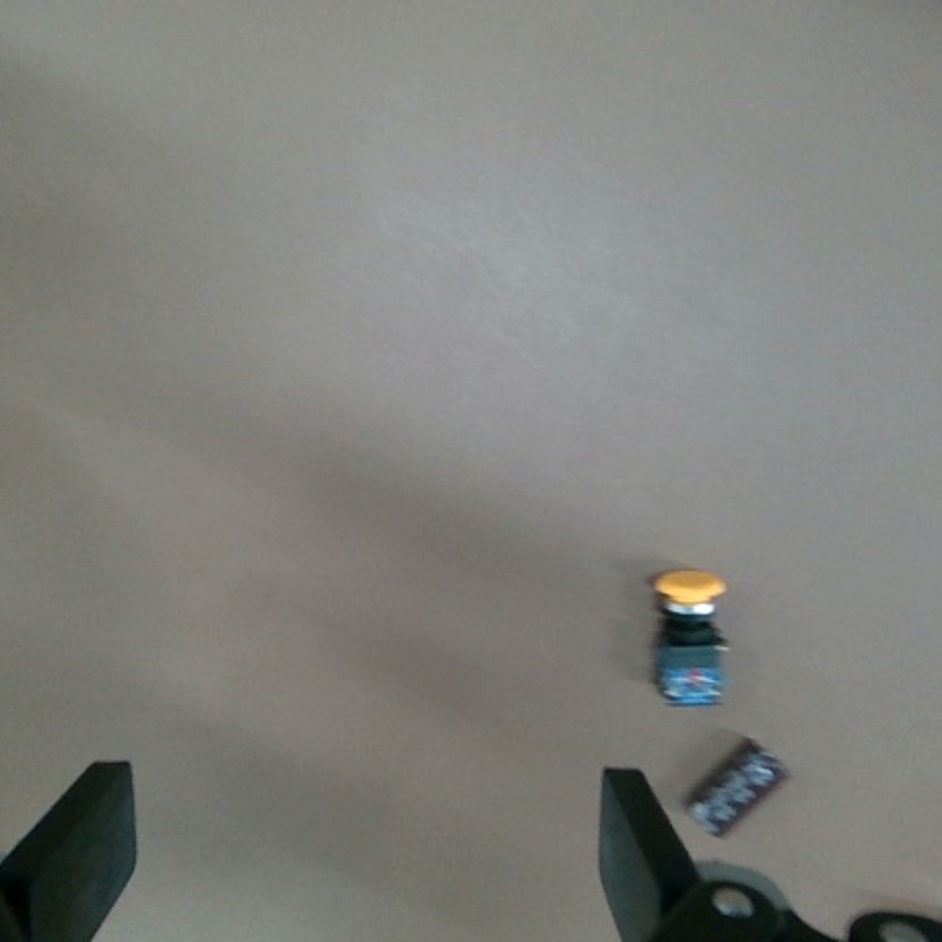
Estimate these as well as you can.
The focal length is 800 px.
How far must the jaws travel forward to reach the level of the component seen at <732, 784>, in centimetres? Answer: 32.7 centimetres or so.
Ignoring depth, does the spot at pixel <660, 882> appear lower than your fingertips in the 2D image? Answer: Yes.
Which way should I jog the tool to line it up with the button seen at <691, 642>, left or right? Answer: I'd say right.
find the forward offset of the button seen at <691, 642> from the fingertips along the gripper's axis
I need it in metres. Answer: Roughly 0.323 metres.
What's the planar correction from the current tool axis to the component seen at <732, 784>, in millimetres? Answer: The gripper should go 210 millimetres to the right and 163 millimetres down.
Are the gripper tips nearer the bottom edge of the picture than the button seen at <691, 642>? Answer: Yes.
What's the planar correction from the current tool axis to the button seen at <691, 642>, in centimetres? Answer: The alignment correction needed for the button seen at <691, 642> in the end effector's frame is 17.8 centimetres to the right and 6.8 centimetres down.
